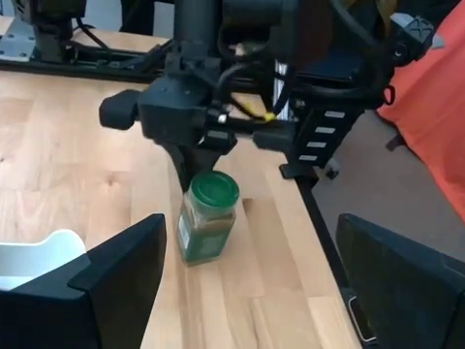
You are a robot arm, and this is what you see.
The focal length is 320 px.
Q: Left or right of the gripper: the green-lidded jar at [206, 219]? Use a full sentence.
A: The side of the gripper that the green-lidded jar at [206, 219] is on is the left.
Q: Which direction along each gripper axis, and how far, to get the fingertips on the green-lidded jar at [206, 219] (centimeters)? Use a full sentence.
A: Move 2.4 cm to the left, 7.5 cm down and 15.3 cm forward.
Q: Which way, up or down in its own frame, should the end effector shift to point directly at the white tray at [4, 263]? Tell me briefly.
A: Move down.
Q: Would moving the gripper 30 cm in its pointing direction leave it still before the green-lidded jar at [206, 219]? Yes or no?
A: no
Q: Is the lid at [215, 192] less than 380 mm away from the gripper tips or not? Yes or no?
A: yes
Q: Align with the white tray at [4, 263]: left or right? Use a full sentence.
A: To reach the white tray at [4, 263], the hand has to go left.
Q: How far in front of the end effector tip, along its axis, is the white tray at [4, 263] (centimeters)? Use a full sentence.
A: The approach depth from the fingertips to the white tray at [4, 263] is about 13.5 cm.
